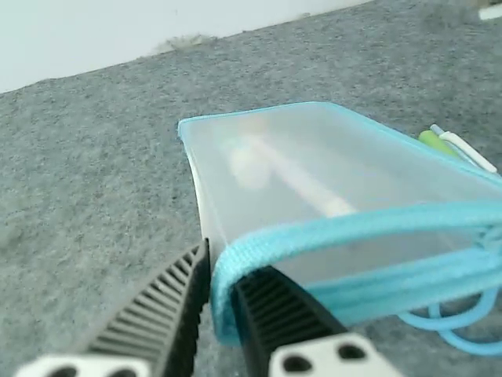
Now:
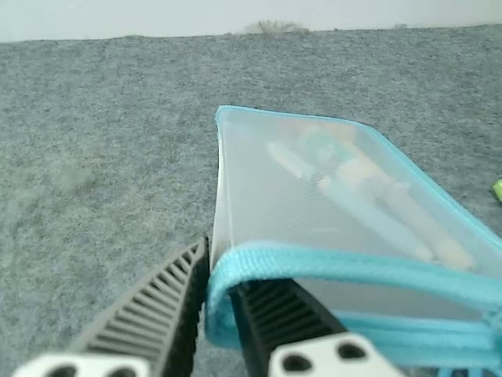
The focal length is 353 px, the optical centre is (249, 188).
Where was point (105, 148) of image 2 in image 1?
[27, 198]
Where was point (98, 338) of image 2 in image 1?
on the gripper
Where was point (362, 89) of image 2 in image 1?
[277, 83]
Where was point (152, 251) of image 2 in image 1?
[89, 293]
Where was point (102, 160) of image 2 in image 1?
[26, 212]
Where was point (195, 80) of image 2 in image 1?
[113, 110]
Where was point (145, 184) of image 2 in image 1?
[73, 226]
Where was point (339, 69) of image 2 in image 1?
[252, 68]
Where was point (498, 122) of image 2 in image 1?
[407, 84]
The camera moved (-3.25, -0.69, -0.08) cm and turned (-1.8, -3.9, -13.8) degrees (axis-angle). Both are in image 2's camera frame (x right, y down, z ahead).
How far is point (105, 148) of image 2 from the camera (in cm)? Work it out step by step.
Match in image 1: (27, 198)
Lens distortion: small
Corrected for the turn = (27, 198) rotated by (1.8, 3.9, 13.8) degrees = (64, 138)
Parallax in x = 64 − 105 = -41 px
Pixels from centre = 64 − 249 = -185 px
Depth = (focal length × move right − pixels from centre × move ahead) / parallax = (353 × (-3.25) − (-185) × (-0.08)) / (-41) = (-1147.25 − 14.8) / (-41) = -1162.05 / (-41) = 28.3 cm
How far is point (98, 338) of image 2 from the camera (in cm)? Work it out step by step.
Match in image 1: it moves with the camera, so can't triangulate
Depth ≈ 8.0 cm
